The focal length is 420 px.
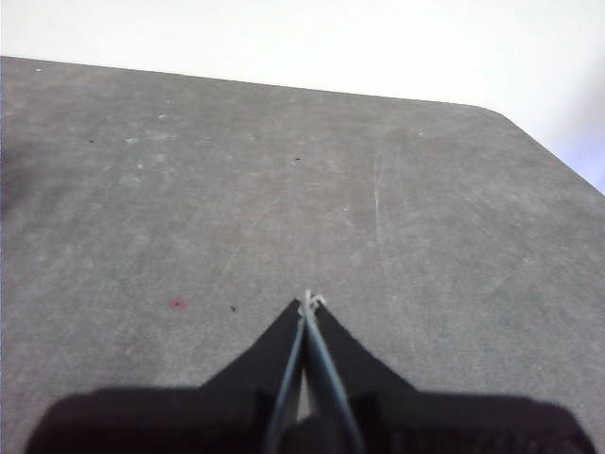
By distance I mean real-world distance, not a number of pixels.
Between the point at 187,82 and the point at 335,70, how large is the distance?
0.239 meters

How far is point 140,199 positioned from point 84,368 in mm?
181

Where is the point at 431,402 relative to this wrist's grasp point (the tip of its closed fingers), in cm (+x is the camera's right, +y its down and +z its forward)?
(1.6, -0.2, -7.7)

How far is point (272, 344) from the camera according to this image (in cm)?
9.6

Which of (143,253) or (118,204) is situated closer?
(143,253)

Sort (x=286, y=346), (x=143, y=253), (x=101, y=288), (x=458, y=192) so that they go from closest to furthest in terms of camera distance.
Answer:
(x=286, y=346) → (x=101, y=288) → (x=143, y=253) → (x=458, y=192)

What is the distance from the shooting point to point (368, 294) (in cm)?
31.9

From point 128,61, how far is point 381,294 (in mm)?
585

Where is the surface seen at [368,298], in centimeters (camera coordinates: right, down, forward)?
(4.3, 5.4, 31.5)

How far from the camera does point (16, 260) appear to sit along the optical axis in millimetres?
299

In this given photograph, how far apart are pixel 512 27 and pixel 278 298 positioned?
0.629 meters

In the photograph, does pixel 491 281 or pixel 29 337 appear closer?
pixel 29 337

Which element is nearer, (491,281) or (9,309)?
(9,309)

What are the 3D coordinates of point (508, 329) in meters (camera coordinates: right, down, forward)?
(0.142, 0.075, 0.307)

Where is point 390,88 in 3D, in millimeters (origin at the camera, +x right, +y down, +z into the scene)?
(138, -235, 729)

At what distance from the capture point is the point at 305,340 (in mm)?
112

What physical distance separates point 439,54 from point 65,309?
0.655 metres

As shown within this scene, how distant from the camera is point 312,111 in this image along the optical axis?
64.4cm

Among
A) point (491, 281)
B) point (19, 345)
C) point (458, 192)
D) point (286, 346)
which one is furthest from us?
point (458, 192)

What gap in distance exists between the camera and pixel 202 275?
0.312 meters

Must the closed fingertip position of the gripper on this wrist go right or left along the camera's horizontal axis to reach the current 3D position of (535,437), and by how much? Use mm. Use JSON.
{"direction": "right", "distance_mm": 28}

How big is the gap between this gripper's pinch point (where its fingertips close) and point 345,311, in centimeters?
17.3

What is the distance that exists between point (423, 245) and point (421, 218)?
4.6cm

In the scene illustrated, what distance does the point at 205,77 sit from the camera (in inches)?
27.64

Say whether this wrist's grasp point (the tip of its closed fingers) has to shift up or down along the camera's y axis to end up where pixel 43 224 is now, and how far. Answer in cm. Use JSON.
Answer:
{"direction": "up", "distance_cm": 2.7}

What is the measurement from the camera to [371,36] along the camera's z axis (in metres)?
0.677

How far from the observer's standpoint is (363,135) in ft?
1.923
